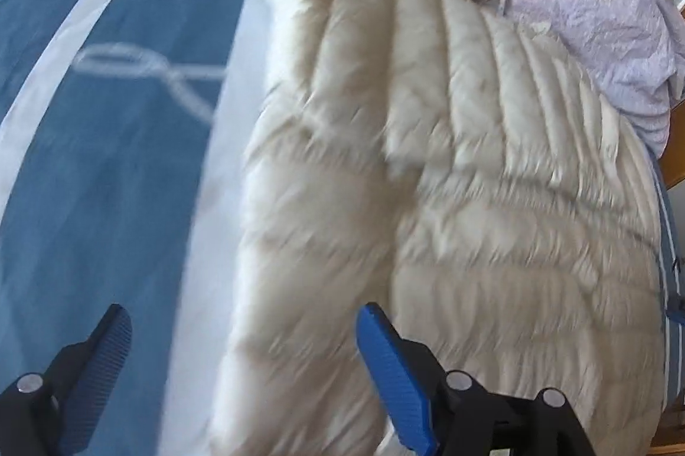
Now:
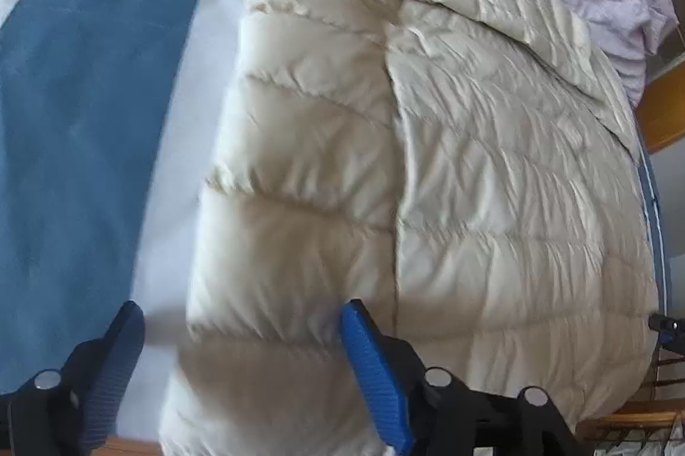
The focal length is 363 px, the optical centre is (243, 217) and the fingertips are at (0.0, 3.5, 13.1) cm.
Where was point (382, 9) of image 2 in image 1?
[397, 193]
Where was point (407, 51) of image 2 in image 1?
[416, 261]
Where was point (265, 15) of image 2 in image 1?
[263, 255]
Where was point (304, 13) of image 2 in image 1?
[306, 245]
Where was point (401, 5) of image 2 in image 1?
[419, 178]
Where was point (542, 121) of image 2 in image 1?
[556, 283]
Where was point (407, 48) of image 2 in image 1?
[417, 254]
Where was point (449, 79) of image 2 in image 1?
[456, 292]
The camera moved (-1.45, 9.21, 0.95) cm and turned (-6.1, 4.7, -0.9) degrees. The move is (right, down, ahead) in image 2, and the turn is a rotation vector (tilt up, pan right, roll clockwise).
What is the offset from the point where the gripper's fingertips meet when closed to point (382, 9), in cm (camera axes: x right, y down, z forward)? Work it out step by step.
In image 1: (397, 193)
Lens distortion: too large to triangulate
Depth ≈ 17.6 cm
Right of the camera ≈ 8.2 cm
Down from the camera ≈ -12.2 cm
Offset = (right, down, depth) − fingertips = (8.2, -12.2, 17.6) − (0.0, 3.5, 13.1) = (8.2, -15.7, 4.5) cm
If I closed now, would that point be between the fingertips? no
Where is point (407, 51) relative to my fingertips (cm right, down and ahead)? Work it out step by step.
In image 1: (416, 261)
Lens distortion: too large to triangulate
Depth ≈ 16.2 cm
Right of the camera ≈ 8.6 cm
Down from the camera ≈ -8.7 cm
Offset = (right, down, depth) − fingertips = (8.6, -8.7, 16.2) − (0.0, 3.5, 13.1) = (8.6, -12.2, 3.1) cm
If I closed now, would that point be between the fingertips? no
